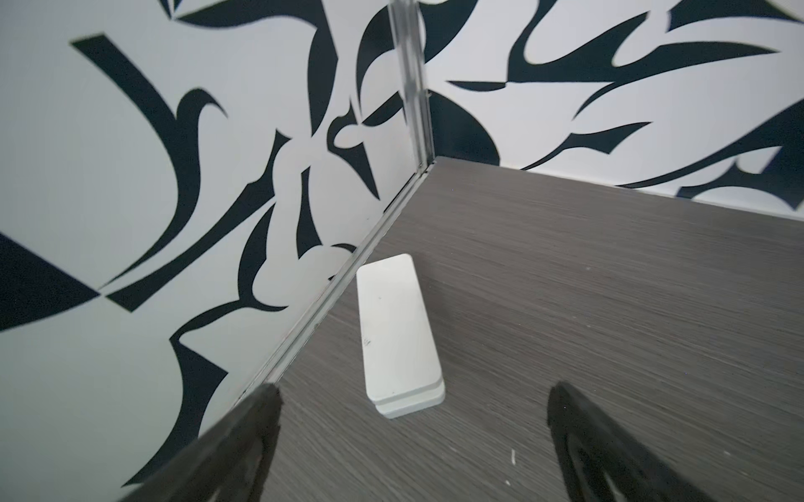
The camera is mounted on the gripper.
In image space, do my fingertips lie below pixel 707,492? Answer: no
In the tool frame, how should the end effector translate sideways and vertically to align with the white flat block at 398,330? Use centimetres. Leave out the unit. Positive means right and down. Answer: -1.0, 10.7
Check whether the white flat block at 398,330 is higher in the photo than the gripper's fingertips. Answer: yes
